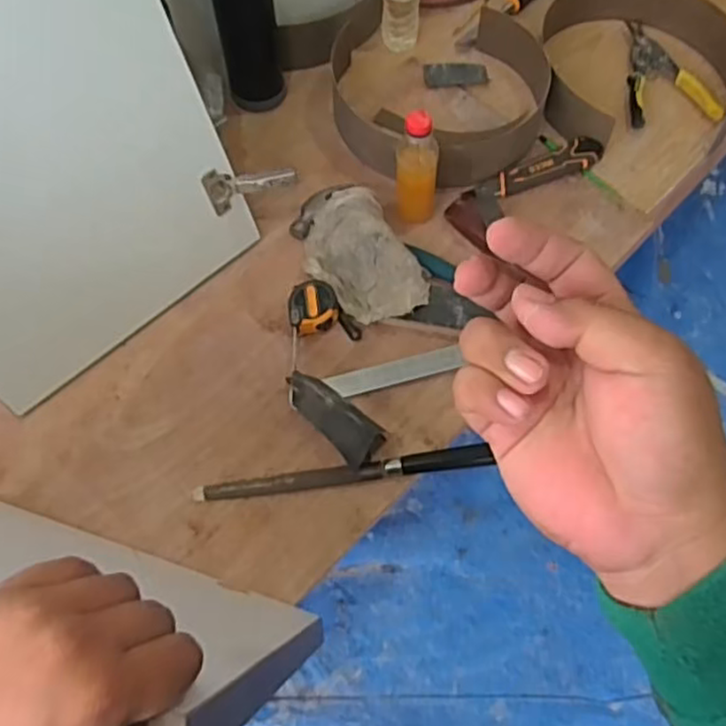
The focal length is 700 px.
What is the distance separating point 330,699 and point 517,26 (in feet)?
3.774

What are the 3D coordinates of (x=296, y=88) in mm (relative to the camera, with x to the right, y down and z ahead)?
(-100, -411, 1026)

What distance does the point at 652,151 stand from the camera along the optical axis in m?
0.988

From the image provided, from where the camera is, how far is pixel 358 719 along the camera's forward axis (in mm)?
1249

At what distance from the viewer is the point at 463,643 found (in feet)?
4.229

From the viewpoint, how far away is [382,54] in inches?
41.72

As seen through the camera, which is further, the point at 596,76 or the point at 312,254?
the point at 596,76

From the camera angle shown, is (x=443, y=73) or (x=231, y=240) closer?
(x=231, y=240)

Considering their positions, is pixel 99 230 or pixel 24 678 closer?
pixel 24 678

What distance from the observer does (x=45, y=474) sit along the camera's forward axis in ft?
2.599

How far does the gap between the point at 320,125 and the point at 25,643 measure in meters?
0.836

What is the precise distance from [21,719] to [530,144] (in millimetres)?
927

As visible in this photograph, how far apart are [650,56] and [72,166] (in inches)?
34.07

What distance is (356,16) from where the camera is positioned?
1.021 m

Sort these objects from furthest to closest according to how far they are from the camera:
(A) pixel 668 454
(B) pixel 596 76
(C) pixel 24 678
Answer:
(B) pixel 596 76 → (C) pixel 24 678 → (A) pixel 668 454

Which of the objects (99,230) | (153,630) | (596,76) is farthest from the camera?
(596,76)

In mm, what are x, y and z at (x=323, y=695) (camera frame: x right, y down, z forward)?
(-63, 563, 1258)

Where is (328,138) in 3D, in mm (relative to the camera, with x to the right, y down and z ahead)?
(-48, -320, 979)

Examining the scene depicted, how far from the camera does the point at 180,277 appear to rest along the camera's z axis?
85.8 cm

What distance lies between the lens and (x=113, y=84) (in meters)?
0.708

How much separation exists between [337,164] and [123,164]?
0.312 metres

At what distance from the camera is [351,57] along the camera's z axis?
104.4 cm

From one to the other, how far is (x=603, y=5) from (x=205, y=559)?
103.9 centimetres
